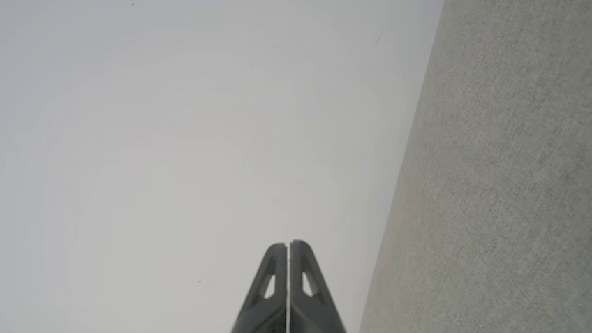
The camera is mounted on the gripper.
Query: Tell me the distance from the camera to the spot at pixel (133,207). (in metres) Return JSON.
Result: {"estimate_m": 0.573}
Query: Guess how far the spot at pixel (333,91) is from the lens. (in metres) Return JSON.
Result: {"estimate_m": 0.540}
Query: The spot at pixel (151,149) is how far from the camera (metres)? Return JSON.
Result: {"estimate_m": 0.537}
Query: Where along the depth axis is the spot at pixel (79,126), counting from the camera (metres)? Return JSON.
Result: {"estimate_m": 0.512}
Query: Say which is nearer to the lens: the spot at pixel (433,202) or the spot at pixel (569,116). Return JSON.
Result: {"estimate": "spot at pixel (569,116)"}
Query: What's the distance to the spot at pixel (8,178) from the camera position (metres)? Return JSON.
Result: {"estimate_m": 0.528}
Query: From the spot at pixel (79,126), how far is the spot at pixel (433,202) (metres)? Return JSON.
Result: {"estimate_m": 0.504}
